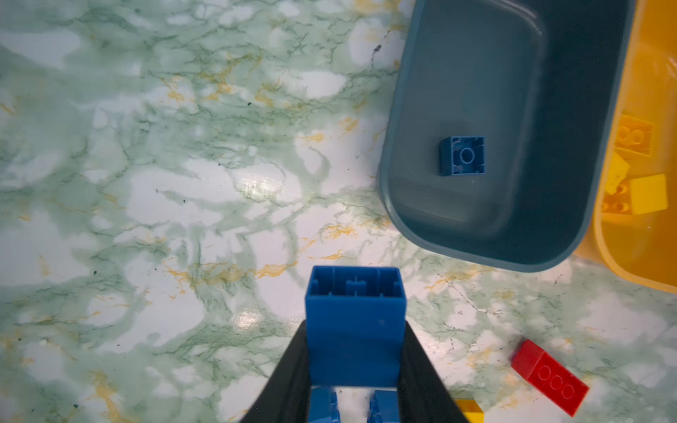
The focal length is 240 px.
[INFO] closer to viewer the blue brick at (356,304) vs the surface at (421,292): the blue brick at (356,304)
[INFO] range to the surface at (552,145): 21.3 cm
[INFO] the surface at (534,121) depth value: 23.4 cm
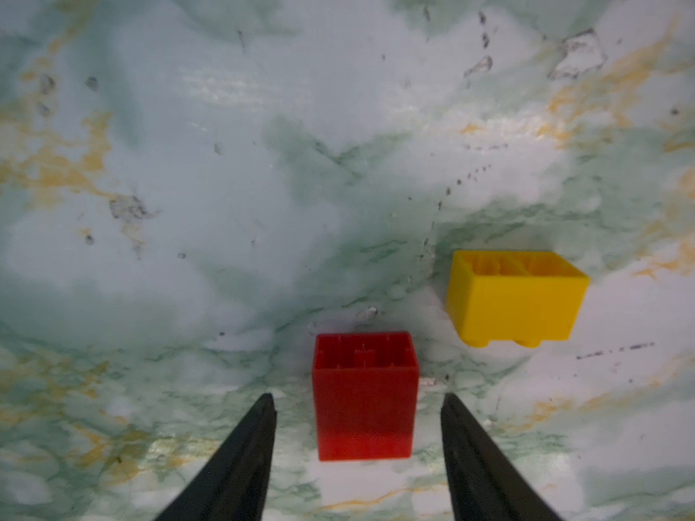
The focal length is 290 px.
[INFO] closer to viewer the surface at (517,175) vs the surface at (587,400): the surface at (517,175)
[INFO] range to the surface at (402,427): 9.7 cm
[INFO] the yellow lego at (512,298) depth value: 7.7 cm
